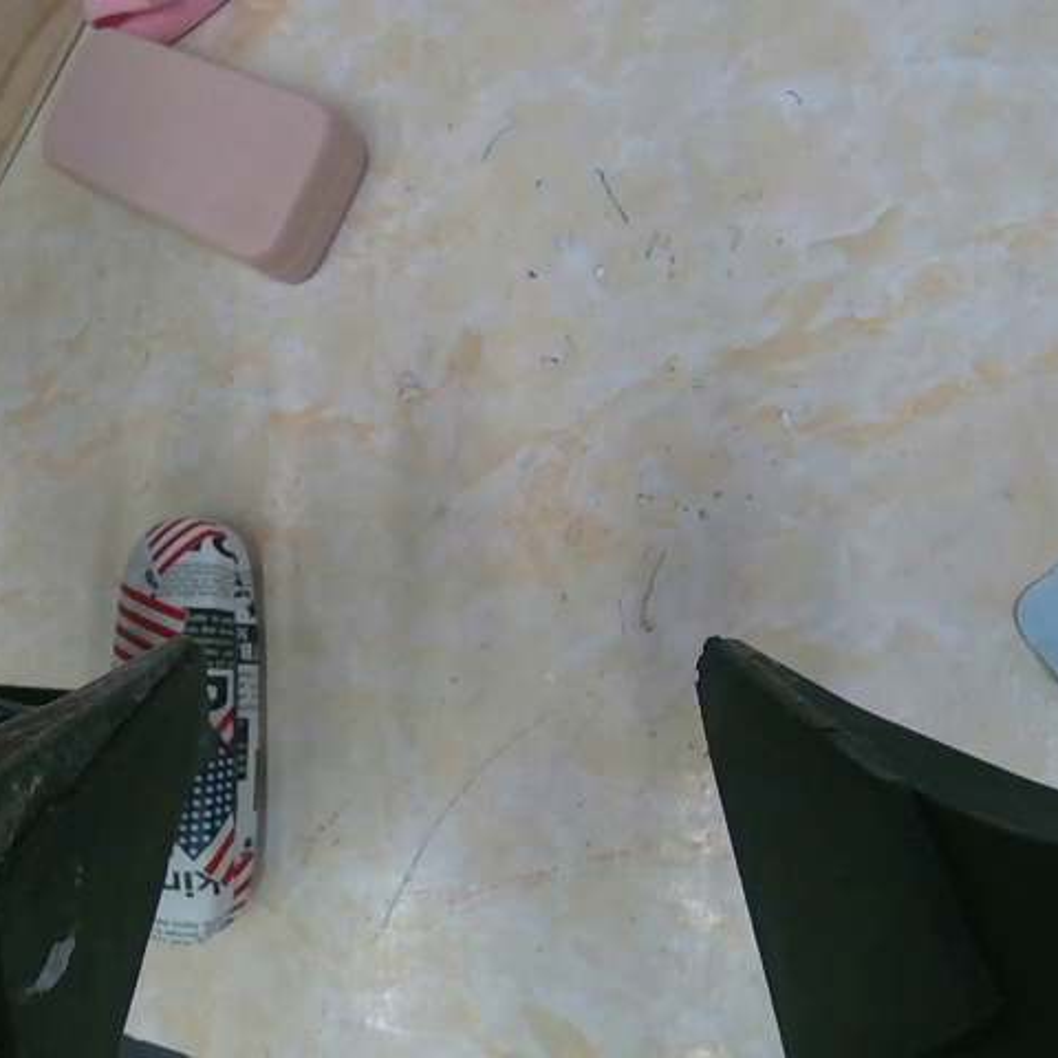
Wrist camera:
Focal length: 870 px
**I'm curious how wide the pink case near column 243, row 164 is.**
7 cm

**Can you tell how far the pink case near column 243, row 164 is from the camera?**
34 cm

